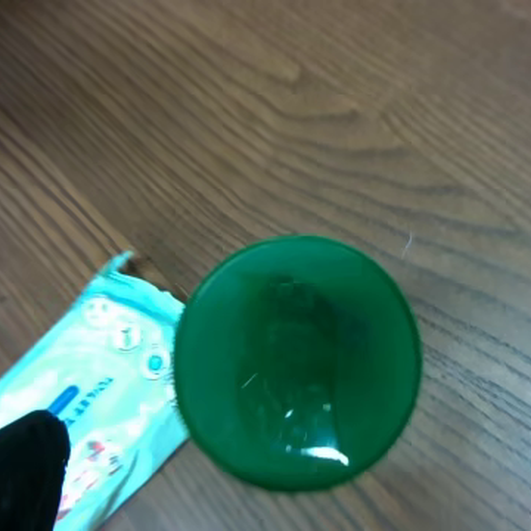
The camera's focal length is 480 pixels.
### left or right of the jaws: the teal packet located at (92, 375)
Left

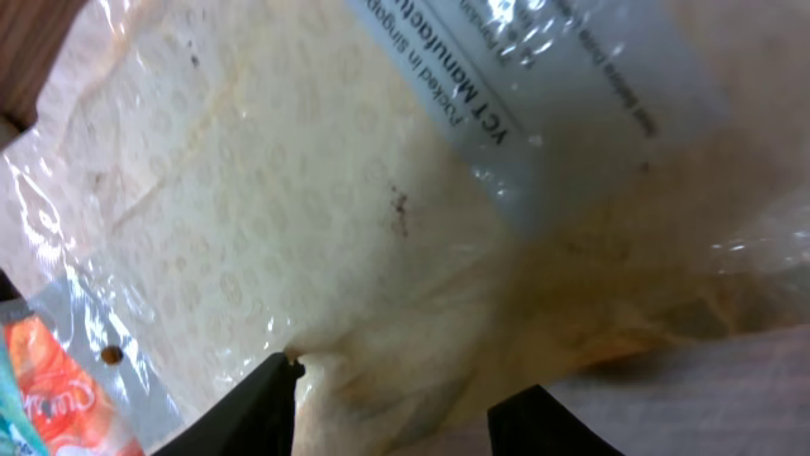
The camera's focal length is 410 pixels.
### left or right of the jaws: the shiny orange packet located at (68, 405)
Left

